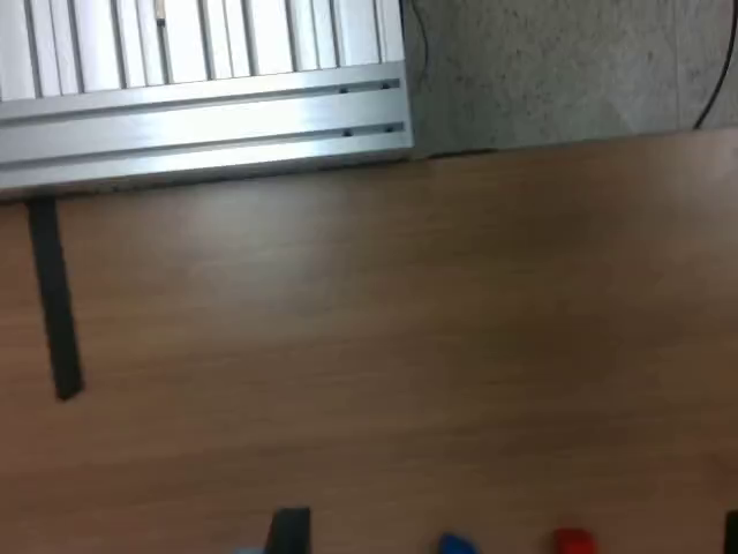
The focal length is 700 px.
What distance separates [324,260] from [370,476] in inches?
6.89

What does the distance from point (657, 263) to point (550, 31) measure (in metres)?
0.790

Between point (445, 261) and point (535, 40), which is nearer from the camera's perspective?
point (445, 261)

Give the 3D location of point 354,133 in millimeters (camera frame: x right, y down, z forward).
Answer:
(-9, -102, 495)

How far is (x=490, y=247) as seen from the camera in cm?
55.1

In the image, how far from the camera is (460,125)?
1.228 meters

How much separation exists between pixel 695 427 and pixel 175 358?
0.410 metres

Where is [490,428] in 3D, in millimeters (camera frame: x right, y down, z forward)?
(97, 118, 557)

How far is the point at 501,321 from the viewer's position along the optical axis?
21.78 inches

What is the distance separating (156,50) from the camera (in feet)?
1.588

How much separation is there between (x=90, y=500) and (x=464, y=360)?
316mm

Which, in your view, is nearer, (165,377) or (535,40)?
(165,377)

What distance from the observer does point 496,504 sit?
560 millimetres

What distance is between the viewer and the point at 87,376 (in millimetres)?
560

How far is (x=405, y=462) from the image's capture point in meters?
0.559

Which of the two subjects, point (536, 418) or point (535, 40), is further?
point (535, 40)

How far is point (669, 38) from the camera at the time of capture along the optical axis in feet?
4.011

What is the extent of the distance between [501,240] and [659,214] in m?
0.122

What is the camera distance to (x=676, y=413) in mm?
554

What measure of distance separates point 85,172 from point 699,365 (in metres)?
0.477

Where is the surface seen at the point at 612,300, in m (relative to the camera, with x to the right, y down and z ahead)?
(0.191, 0.017, 0.551)
